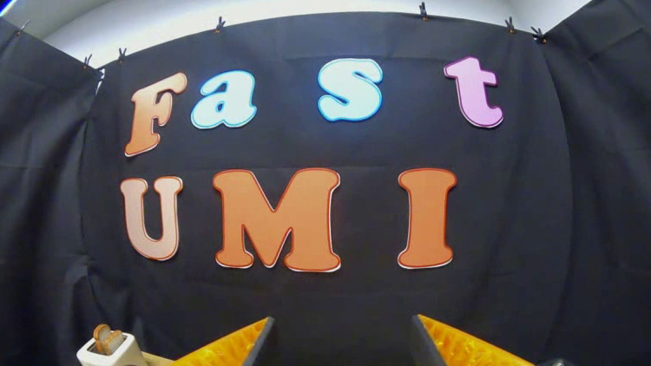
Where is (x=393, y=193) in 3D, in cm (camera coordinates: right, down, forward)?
(17.8, 3.1, 72.8)

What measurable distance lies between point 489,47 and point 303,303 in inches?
44.18

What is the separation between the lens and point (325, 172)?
744 millimetres

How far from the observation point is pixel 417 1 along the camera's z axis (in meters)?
0.84

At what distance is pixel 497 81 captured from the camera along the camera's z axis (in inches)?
29.19

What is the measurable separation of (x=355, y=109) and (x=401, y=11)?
0.53 meters

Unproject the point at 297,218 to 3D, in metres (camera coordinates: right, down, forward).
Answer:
(-0.075, 0.107, 0.739)

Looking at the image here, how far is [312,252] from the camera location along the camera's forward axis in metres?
0.73

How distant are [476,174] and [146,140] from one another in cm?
105.1

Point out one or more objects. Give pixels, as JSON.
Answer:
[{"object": "white toaster", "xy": [108, 354]}]

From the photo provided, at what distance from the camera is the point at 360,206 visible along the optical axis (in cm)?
73.1

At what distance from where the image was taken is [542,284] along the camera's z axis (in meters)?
0.65

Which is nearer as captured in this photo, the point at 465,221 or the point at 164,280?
the point at 465,221

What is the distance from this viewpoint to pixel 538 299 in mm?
645

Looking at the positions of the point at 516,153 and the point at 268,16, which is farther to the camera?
the point at 268,16

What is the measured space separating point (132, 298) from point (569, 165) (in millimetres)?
1660

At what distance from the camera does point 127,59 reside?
913 millimetres
